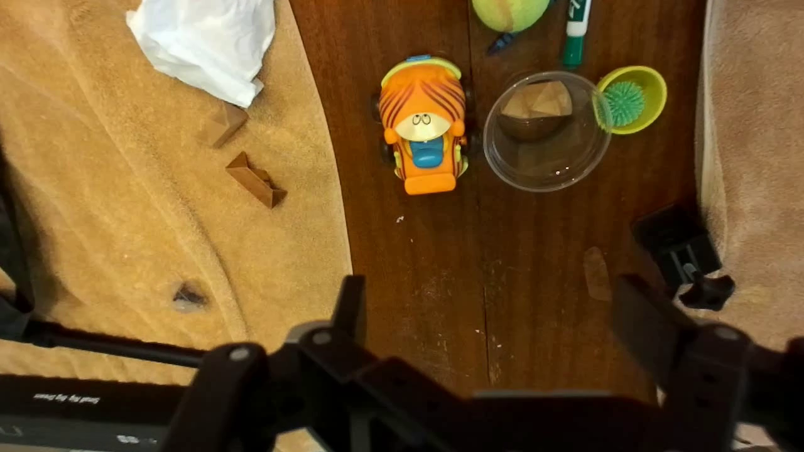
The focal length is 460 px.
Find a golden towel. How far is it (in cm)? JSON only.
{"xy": [270, 251], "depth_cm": 56.6}
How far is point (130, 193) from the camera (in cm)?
52.4
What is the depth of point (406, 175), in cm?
43.3
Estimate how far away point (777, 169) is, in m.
0.447
